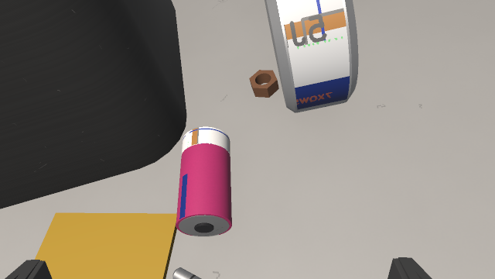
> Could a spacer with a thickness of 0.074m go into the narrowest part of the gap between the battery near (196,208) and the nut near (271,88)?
No.
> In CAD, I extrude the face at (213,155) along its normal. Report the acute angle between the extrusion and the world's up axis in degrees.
34
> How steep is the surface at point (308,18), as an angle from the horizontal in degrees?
49
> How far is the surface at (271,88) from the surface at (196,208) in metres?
0.095
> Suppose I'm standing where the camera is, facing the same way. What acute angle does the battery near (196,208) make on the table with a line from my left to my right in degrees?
87
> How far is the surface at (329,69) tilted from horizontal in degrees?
79
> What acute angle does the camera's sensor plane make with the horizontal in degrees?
39
